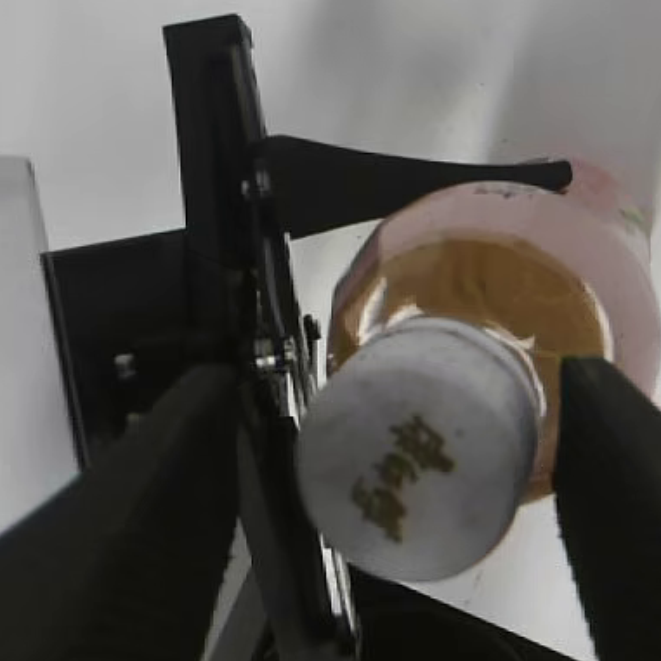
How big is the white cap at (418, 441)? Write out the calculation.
True size ≈ 3.4 cm
Endpoints: (374, 574), (458, 323)
Size in the image = sqrt((458 - 374)^2 + (574 - 323)^2) = 265 px
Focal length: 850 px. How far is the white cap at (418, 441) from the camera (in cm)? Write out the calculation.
Distance = focal length * true size / size in the image = 850 * 3.4 / 265 = 10.9 cm
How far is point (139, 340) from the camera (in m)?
0.18
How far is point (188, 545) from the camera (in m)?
0.10
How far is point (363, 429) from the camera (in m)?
0.11
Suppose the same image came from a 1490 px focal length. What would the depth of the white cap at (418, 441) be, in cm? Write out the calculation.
Distance = focal length * true size / size in the image = 1490 * 3.4 / 265 = 19.1 cm
